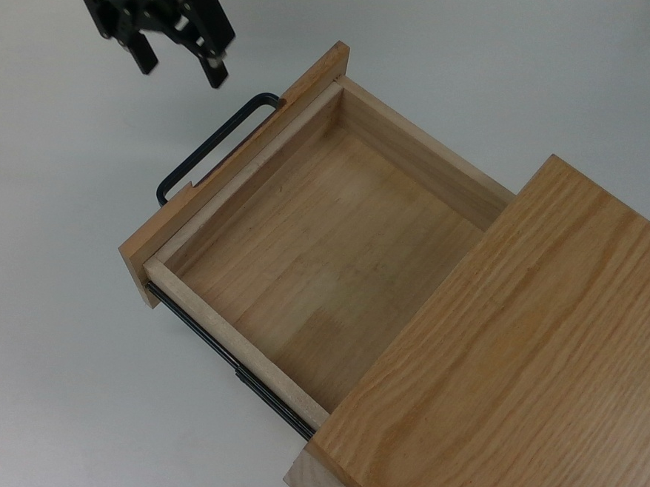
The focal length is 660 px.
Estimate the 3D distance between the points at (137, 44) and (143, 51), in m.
0.011
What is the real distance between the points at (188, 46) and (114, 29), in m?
0.099
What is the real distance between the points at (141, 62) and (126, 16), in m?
0.078
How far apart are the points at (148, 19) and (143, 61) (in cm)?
9.4
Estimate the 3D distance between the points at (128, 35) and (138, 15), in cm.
3.6
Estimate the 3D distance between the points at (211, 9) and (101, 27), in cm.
14.0
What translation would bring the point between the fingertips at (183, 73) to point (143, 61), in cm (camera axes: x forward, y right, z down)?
1.1, -4.2, -1.4
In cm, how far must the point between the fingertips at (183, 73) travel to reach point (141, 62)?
4.7
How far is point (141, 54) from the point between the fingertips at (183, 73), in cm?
4.8
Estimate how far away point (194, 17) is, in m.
0.559
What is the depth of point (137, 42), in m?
0.658
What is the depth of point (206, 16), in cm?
56.7
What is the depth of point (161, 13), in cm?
58.1
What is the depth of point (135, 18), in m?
0.606
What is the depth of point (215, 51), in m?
0.583
